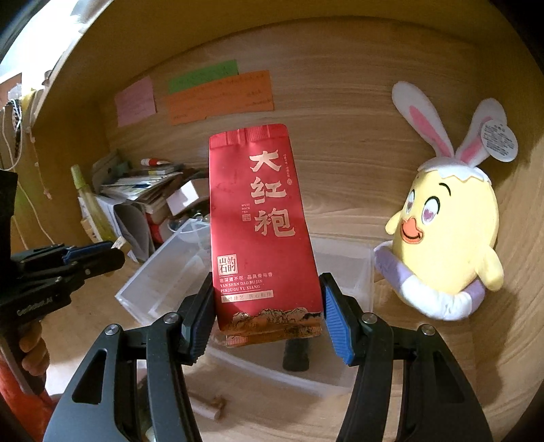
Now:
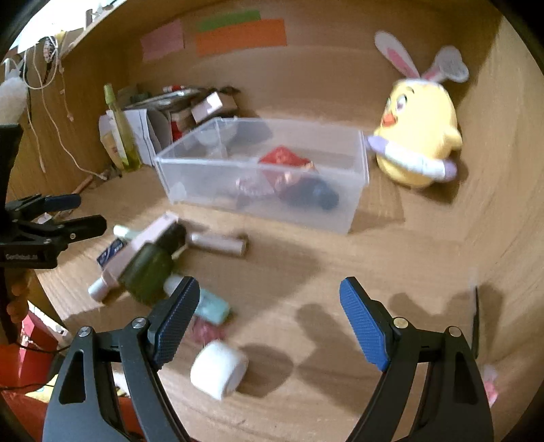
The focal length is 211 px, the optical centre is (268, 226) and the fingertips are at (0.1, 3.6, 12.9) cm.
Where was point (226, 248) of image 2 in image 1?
[200, 412]
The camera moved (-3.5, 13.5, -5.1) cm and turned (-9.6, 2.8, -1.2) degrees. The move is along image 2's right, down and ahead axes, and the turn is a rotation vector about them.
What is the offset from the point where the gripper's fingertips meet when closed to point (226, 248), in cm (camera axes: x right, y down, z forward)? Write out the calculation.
Match in image 1: (200, 412)
Lens distortion: too large to triangulate
Depth ≈ 21.5 cm
Right of the camera = (x - centre x) × depth / focal length = (226 - 268) × 21.5 / 211 = -4.3 cm
Down from the camera = (y - centre y) × depth / focal length = (248 - 226) × 21.5 / 211 = 2.2 cm
From the fingertips = (right, down, depth) - fingertips = (-4.3, 2.2, 21.5) - (0.1, 3.6, 12.9) = (-4.4, -1.4, 8.6) cm
Would the fingertips close on that exact spot? no
